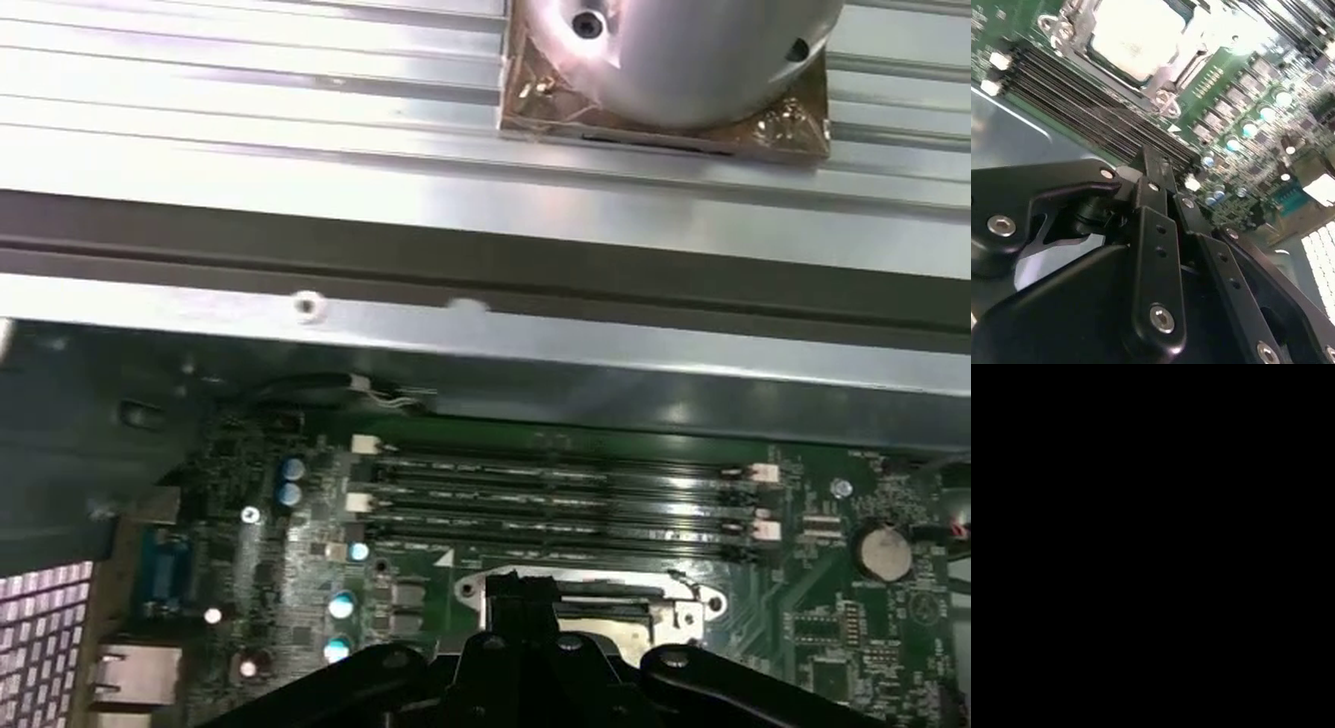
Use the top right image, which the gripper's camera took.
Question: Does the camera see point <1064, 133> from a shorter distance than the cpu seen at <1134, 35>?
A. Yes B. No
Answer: B

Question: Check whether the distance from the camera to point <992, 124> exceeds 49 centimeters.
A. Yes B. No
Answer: B

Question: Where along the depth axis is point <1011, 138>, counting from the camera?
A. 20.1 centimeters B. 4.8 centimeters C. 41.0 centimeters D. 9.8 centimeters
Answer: A

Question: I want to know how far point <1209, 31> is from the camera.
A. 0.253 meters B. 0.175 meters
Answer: B

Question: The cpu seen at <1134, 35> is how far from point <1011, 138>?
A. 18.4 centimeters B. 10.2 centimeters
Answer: B

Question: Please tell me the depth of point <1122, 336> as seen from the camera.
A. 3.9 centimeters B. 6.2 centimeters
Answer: B

